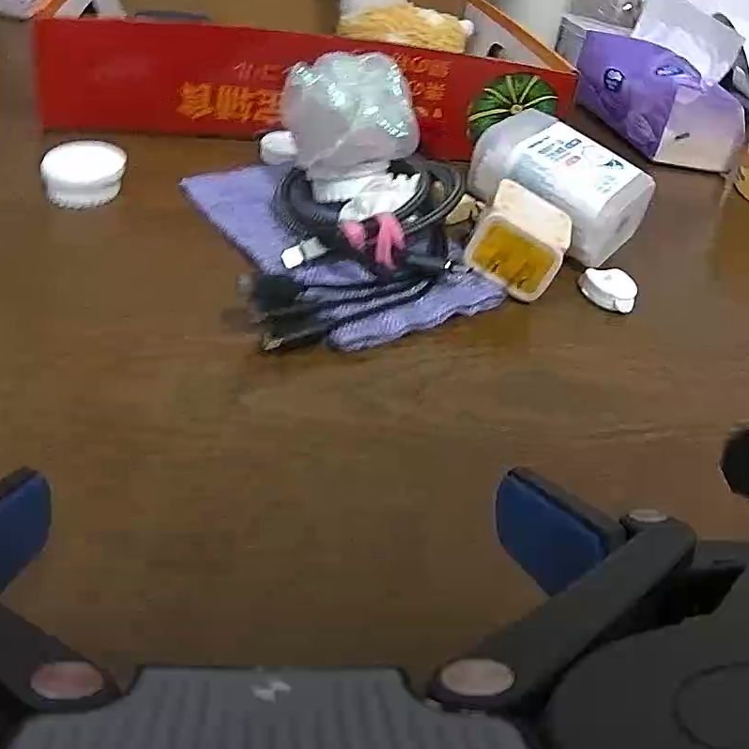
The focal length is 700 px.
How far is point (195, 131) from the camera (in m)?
0.40
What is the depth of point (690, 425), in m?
0.24
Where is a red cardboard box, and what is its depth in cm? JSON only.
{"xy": [242, 92], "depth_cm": 38.3}
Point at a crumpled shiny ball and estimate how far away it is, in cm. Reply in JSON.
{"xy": [354, 107], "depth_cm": 29.8}
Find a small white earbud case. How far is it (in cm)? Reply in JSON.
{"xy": [608, 290], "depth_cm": 30.0}
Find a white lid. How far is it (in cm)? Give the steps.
Pixel: (84, 168)
Edge pixels: (39, 175), (124, 175)
Span in pixels = 124 - 39 = 85 px
Actual span ≈ 4.1 cm
Depth = focal length × actual span / span in pixels = 700 × 4.1 / 85 = 33.8 cm
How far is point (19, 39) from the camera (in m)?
0.54
